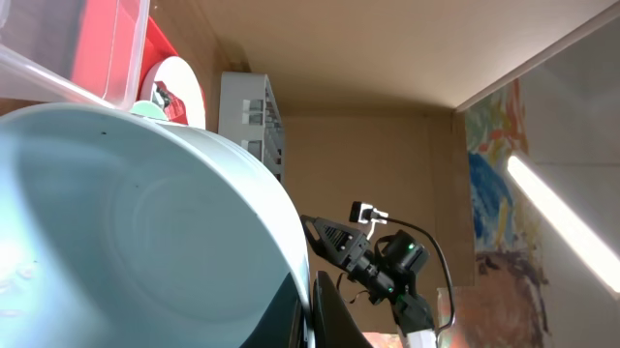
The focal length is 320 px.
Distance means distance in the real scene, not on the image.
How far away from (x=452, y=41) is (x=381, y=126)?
492 mm

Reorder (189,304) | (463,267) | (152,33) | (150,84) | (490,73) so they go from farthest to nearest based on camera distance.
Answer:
(463,267) → (490,73) → (152,33) → (150,84) → (189,304)

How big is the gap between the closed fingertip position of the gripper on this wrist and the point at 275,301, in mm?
24

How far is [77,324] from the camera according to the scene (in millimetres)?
115

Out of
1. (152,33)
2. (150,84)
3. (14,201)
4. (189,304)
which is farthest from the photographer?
(152,33)

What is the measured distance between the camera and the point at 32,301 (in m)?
0.104

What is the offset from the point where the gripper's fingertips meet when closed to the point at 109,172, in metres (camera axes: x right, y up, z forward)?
(-0.073, 0.035, 0.019)

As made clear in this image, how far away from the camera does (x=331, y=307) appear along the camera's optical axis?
0.227 feet

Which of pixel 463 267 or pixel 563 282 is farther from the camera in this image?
pixel 563 282

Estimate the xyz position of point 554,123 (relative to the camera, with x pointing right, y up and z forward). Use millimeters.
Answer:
(1808, 386, 2302)

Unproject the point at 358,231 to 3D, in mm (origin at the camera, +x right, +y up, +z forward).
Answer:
(80, -93, 518)

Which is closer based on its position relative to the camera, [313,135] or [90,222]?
[90,222]

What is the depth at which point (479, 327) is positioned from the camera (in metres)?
2.380

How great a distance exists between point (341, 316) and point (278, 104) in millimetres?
1033

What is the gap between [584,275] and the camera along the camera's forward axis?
91.48 inches

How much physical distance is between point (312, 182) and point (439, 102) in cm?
51.3

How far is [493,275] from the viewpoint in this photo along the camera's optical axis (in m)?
2.418

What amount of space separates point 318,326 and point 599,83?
9.112ft

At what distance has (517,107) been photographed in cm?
254.9

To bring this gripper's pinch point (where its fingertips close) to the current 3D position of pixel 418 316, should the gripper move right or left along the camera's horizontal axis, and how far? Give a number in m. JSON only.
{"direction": "right", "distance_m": 0.188}

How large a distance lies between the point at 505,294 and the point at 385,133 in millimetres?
2033

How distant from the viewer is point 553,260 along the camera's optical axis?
2371 mm

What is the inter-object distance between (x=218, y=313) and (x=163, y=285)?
26mm

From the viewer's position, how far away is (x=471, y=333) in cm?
238.3

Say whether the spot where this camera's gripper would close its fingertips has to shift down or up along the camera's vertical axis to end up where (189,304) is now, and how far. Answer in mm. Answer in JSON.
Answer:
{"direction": "down", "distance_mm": 20}

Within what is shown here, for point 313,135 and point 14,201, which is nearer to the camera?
point 14,201

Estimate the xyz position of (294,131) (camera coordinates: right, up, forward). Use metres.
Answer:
(-0.058, 0.162, 1.179)
